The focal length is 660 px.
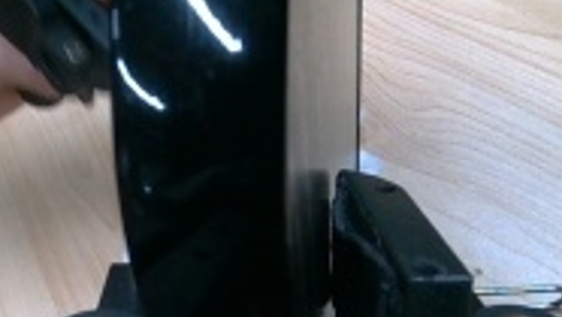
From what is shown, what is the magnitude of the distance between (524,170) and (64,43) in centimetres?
18.9

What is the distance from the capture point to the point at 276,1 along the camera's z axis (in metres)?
0.060

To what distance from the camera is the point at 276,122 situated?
6.2 centimetres

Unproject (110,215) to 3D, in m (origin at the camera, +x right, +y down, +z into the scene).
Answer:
(-0.088, 0.030, 0.331)

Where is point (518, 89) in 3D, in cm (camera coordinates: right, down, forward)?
(10.7, -3.2, 31.2)

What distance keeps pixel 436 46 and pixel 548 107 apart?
72 millimetres

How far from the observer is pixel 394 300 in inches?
2.95

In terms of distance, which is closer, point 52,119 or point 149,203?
point 149,203

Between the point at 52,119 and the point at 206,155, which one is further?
the point at 52,119

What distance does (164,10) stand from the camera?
0.060m

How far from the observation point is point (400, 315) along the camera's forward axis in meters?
0.073

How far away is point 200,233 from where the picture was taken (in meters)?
0.065

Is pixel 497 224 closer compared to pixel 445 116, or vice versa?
pixel 497 224

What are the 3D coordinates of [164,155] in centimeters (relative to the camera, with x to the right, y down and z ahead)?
(-1.1, 0.0, 6.3)

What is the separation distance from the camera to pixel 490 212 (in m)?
0.269

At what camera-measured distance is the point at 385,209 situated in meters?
0.091

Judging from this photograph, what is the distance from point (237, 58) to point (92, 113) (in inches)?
14.12

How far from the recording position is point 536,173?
0.276 m

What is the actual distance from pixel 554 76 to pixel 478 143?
0.050 m

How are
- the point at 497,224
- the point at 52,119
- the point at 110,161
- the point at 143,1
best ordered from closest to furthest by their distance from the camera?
the point at 143,1 < the point at 497,224 < the point at 110,161 < the point at 52,119

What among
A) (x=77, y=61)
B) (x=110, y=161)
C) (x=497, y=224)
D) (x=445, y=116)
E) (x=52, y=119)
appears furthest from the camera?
(x=52, y=119)
